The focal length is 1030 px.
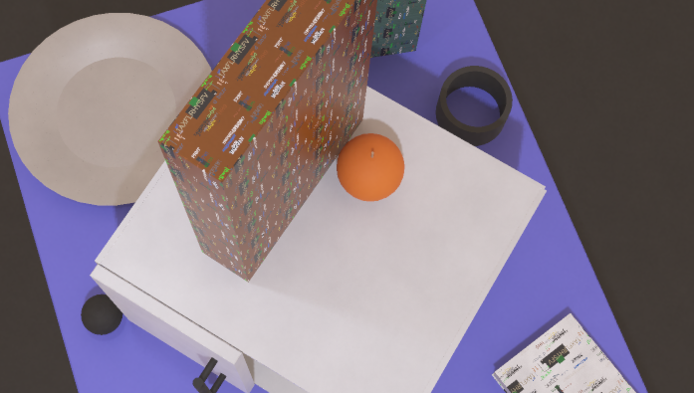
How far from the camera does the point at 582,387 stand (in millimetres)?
1212

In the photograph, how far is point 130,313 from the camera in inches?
45.14

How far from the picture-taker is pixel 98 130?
131.4 cm

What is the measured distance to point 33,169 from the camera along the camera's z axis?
4.193 feet

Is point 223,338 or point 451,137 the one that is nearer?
point 223,338

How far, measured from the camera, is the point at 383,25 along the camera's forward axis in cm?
127.9

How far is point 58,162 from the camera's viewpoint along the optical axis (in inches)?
50.87

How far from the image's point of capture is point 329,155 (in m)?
1.025

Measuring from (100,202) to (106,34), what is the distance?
23.4 cm

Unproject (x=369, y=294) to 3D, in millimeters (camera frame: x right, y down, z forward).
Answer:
(23, 97, 1023)

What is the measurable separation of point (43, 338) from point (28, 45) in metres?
0.620

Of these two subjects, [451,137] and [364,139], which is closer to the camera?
[364,139]

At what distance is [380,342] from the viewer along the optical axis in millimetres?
1008

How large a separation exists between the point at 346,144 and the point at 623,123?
1239 mm

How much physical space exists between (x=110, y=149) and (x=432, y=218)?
473mm

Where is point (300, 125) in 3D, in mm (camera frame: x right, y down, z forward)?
(-38, -58, 843)

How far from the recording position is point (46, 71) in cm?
132.8

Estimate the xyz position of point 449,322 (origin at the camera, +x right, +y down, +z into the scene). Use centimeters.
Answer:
(10.1, 12.5, 101.7)

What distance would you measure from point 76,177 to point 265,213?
0.460 metres

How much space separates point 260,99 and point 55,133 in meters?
0.640
